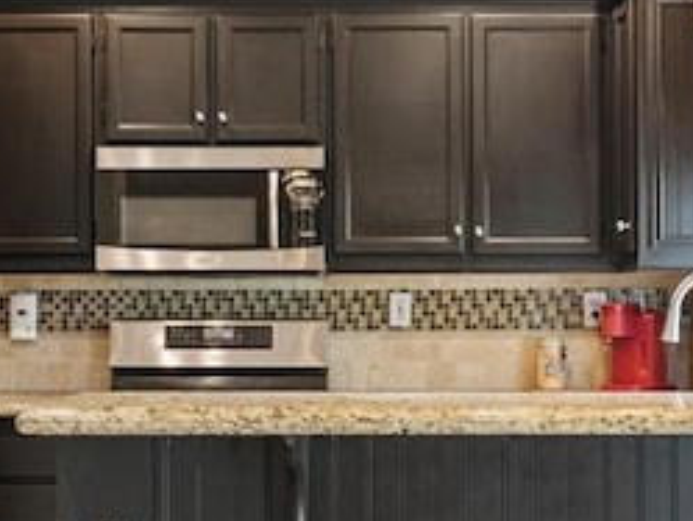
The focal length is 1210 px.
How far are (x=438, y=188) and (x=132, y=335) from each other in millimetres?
1179

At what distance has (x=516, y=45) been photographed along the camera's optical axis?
4.13 meters

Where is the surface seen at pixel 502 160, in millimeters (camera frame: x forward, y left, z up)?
(4118, -529, 339)

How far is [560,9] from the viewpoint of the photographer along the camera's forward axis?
414 centimetres

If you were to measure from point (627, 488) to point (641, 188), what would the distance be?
2.21 meters

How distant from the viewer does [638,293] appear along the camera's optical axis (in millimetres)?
4383

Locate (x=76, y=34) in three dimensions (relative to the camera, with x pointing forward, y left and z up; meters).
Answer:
(4.18, 0.92, 0.77)

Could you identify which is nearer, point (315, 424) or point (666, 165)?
point (315, 424)

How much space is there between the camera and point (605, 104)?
4.10 meters

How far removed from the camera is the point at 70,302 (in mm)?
4473

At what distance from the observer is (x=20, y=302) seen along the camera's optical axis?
4.45m

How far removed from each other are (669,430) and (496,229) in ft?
8.47

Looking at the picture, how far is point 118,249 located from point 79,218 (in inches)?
7.5

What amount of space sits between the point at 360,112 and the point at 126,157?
802 millimetres

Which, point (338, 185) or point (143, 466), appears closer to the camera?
point (143, 466)

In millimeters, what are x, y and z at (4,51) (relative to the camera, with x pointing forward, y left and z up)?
(4187, 1168, 711)

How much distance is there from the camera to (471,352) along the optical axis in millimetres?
4418

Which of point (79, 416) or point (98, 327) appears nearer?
point (79, 416)

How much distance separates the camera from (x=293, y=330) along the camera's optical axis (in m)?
4.25

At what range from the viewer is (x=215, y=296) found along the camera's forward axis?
14.5ft

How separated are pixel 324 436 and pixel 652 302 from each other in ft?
9.59
